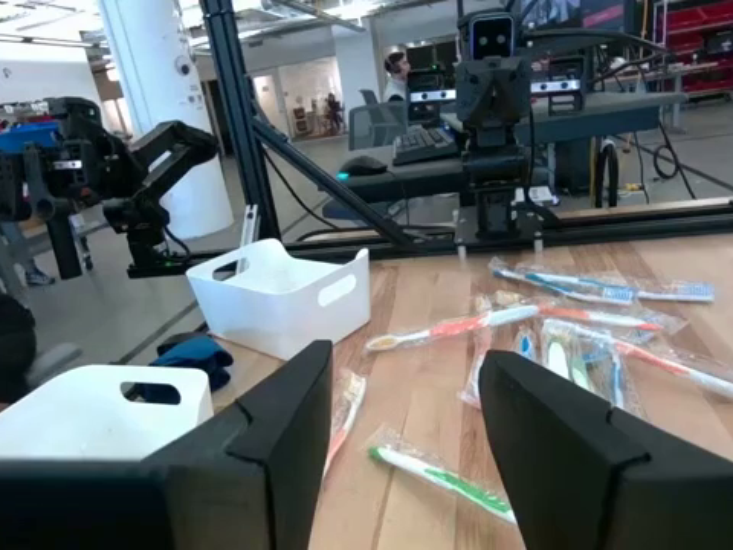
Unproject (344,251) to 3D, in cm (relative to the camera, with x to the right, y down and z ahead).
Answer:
(-3.5, -3.7, 78.6)

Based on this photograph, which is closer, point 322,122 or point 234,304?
point 234,304

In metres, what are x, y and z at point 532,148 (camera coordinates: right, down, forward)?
(0.225, -0.171, 0.676)

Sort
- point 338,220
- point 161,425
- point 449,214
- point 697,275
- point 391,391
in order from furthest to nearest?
point 449,214 → point 338,220 → point 697,275 → point 391,391 → point 161,425

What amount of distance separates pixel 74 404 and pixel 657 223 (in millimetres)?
726

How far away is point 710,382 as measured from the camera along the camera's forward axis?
0.372m

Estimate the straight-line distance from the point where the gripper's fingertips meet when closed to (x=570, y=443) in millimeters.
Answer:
45

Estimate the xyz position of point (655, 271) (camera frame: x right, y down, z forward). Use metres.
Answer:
(0.338, -0.004, 0.581)

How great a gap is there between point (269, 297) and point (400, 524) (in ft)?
0.826

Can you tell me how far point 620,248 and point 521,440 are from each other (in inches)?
26.12

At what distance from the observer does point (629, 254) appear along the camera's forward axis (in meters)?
0.644

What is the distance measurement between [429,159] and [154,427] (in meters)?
0.991

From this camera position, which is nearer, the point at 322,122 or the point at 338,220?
the point at 338,220

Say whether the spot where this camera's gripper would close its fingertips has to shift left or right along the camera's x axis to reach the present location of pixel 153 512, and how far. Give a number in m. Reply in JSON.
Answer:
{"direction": "left", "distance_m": 0.025}

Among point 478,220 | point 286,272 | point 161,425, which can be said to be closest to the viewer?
point 161,425

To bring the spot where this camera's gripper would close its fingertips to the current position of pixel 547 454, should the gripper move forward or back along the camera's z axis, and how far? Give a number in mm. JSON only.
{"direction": "back", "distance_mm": 34}

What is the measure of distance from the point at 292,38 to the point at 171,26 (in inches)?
57.98

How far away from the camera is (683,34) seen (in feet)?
15.821

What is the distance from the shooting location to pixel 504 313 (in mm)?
502

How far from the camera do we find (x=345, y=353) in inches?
19.99

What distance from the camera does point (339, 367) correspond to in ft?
1.585

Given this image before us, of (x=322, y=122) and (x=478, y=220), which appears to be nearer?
(x=478, y=220)

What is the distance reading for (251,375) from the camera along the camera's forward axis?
49.7cm

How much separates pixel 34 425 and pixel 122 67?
3414 millimetres

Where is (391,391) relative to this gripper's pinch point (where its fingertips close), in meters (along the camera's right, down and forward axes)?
(0.012, 0.082, 0.321)

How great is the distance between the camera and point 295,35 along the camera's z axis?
4.419 metres

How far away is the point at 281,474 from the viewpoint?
6.3 centimetres
